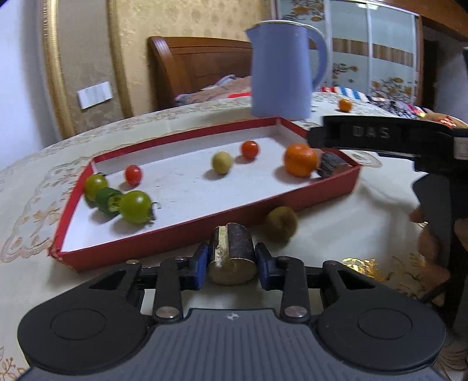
In the picture, is moving to the red cherry tomato at pixel x=132, y=172 from the centre a move towards or away from the left edge? Format: JSON
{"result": "towards"}
Taking horizontal pixel position as a number rising toward the right, does the yellowish round fruit at pixel x=221, y=161 score higher than the red cherry tomato at pixel x=132, y=172? Format: JSON
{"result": "yes"}
To slide the green tomato at pixel x=96, y=181 toward the centre of the photo, which side of it should you push on, left or right? Format: JSON
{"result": "left"}
From the camera's view, which side of the yellowish round fruit at pixel x=221, y=161 should you push, left or right, to slide it away from the green tomato at pixel x=96, y=181? Format: JSON
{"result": "left"}
